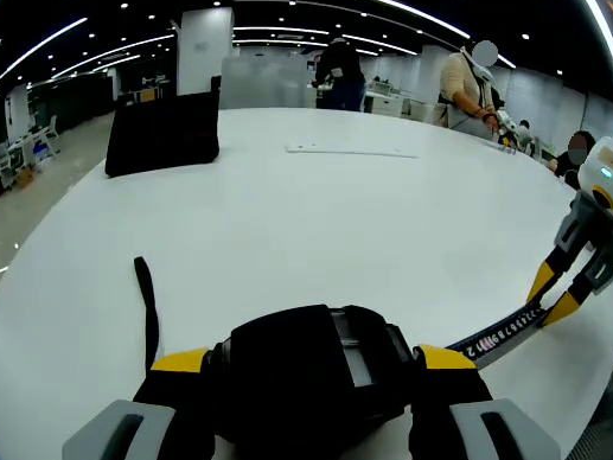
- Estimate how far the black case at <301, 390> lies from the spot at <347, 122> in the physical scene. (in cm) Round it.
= 88
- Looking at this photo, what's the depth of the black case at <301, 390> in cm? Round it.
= 6
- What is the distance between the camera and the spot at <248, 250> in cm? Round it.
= 24
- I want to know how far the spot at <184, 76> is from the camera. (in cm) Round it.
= 389
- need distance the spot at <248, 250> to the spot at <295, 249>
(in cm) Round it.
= 5
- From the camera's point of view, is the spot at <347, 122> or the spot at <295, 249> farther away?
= spot at <347, 122>
